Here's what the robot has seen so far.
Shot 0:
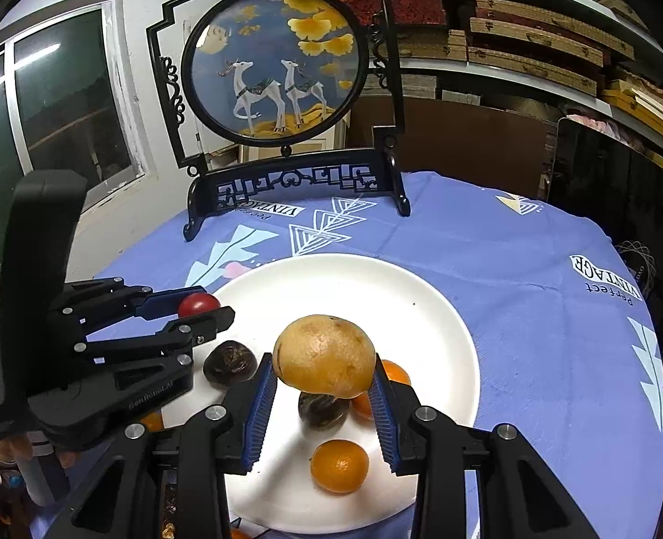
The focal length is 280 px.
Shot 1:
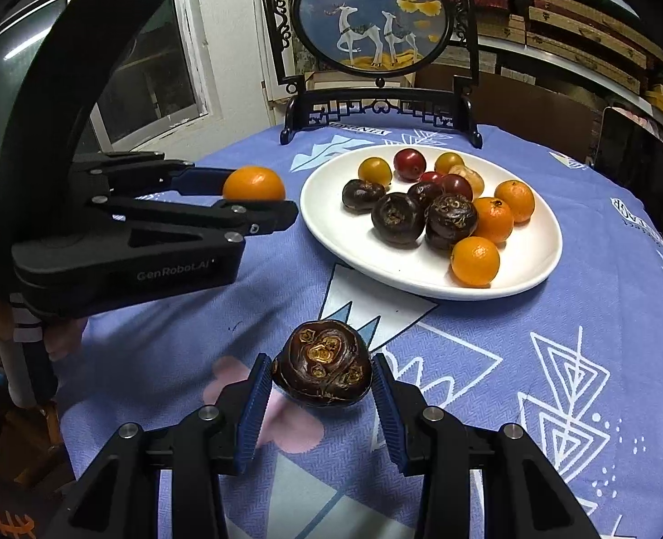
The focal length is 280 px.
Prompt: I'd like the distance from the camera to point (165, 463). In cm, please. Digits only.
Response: 5.6

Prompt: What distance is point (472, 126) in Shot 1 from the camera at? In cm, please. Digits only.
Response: 44.0

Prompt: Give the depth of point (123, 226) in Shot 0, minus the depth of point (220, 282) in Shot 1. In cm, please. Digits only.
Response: 94.3

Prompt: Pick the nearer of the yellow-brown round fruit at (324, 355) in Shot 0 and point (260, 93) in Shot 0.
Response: yellow-brown round fruit at (324, 355) in Shot 0

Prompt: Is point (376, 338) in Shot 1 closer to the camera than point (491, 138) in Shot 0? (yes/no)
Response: yes

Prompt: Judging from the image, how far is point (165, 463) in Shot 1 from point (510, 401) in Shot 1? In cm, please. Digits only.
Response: 17.5

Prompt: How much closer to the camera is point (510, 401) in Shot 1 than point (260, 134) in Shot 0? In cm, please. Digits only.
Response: 29.0

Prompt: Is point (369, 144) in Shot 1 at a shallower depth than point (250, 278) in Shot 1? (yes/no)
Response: no

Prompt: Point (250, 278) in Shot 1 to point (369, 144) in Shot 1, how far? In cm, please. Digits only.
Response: 33.7

